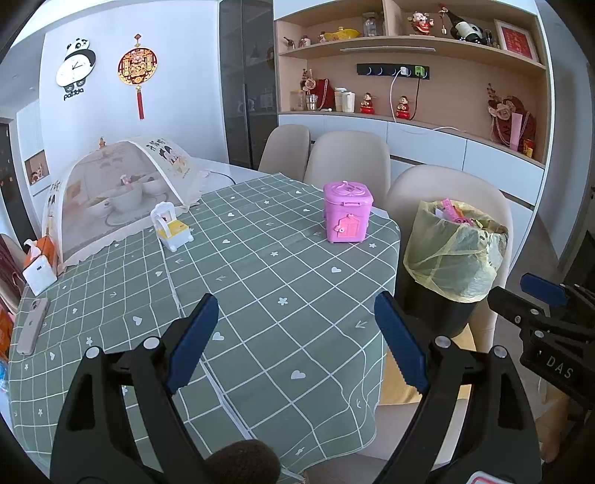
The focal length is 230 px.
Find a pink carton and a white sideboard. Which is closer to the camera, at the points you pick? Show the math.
Pink carton: pixel (348, 200), depth ≈ 35.8 cm
White sideboard: pixel (455, 152), depth ≈ 80.2 cm
Comparison: 35.8 < 80.2
Closer to the camera: pink carton
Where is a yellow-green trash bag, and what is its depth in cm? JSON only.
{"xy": [453, 259], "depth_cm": 34.2}
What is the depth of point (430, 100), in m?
0.974
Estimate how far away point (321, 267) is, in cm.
35.8
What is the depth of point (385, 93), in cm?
115.1
